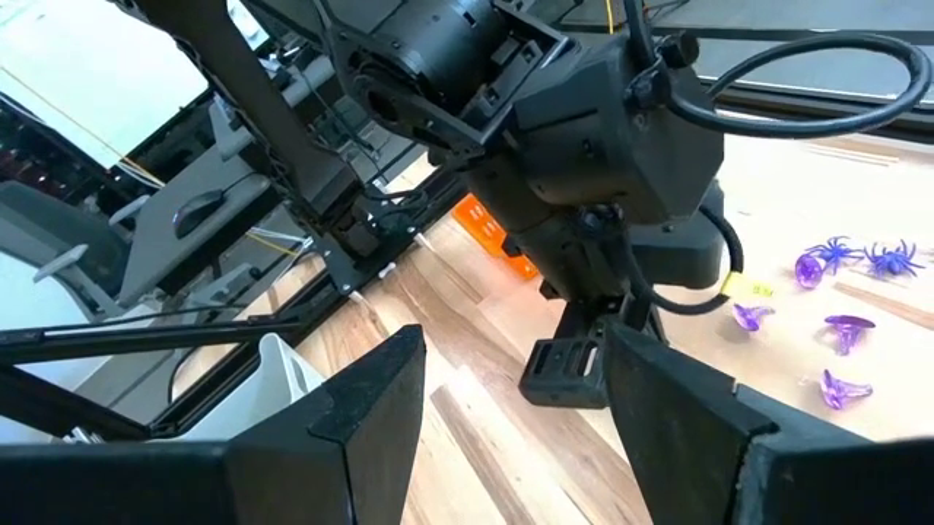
### In this picture, the glossy purple spider at (893, 263) is left of the gripper or right?
right

### Work out how far the glossy purple spider at (893, 263) is from the camera's viewpoint. Report lengths in cm. Number only.
30.0

